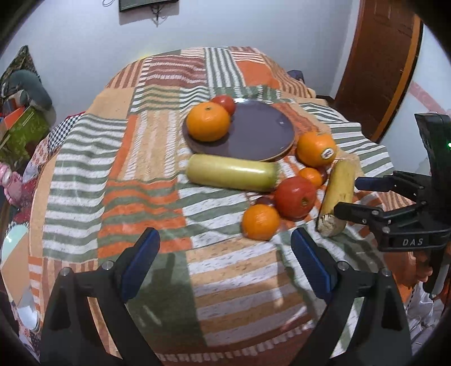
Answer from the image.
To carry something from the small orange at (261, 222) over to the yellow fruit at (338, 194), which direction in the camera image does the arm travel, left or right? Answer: Right
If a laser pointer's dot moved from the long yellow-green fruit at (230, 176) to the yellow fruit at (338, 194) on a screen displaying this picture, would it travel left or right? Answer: Right
